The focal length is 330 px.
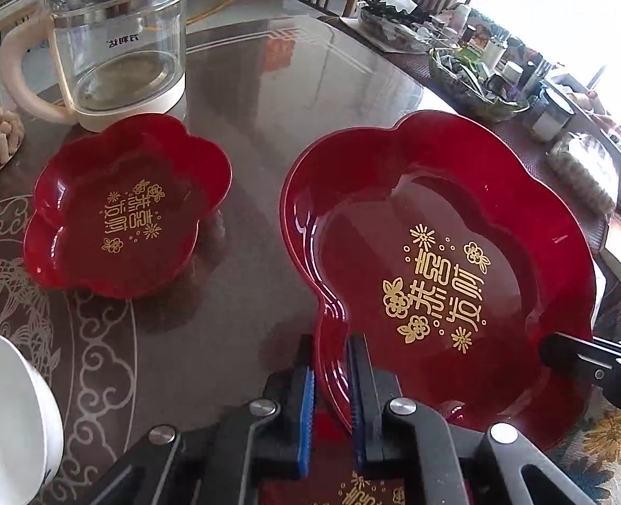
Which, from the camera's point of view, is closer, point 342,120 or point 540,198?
point 540,198

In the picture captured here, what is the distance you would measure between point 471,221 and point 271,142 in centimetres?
22.0

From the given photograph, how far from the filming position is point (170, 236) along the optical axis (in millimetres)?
243

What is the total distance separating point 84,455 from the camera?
15.3 centimetres

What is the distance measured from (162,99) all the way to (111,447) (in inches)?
13.05

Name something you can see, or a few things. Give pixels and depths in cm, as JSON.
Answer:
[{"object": "counter", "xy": [273, 70], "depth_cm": 40.1}, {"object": "big red plate", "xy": [438, 267], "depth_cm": 16.5}]

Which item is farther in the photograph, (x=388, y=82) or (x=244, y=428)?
(x=388, y=82)

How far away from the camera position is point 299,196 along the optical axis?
151mm

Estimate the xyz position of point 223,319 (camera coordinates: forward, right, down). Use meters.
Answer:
(0.226, -0.062, 0.047)

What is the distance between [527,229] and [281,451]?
19.0 cm

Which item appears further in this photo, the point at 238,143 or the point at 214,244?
the point at 238,143

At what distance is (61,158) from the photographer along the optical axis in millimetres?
221

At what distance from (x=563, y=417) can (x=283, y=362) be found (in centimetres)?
18.3

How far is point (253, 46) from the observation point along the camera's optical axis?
0.43 meters

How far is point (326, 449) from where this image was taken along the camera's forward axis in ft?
0.61

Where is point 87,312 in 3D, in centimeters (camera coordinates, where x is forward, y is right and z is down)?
(20.5, -17.1, 4.4)

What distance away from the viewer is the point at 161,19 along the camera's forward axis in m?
0.23

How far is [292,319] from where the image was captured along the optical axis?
0.24m
